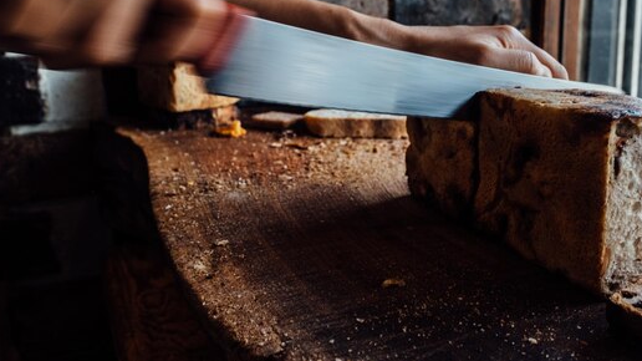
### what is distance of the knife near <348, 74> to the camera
approximately 51.6 cm

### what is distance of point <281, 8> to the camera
approximately 68.2 cm

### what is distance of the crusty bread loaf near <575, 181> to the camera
approximately 51.3 cm

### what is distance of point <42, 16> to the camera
approximately 40.3 cm

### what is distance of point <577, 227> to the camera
approximately 51.2 cm

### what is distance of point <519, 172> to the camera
approximately 54.8 cm

